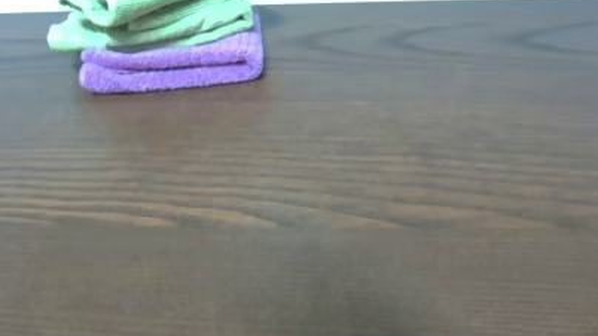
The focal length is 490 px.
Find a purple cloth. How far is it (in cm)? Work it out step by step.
Location: (222, 63)
Edge pixels: (80, 83), (262, 45)
Apparent size = sqrt((262 - 80)^2 + (83 - 45)^2) = 186 px
True size ≈ 15.5 cm
Distance = focal length * true size / apparent size = 490 * 15.5 / 186 = 40.8 cm
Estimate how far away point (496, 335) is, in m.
0.23
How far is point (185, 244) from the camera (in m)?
0.28
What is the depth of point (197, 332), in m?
0.24
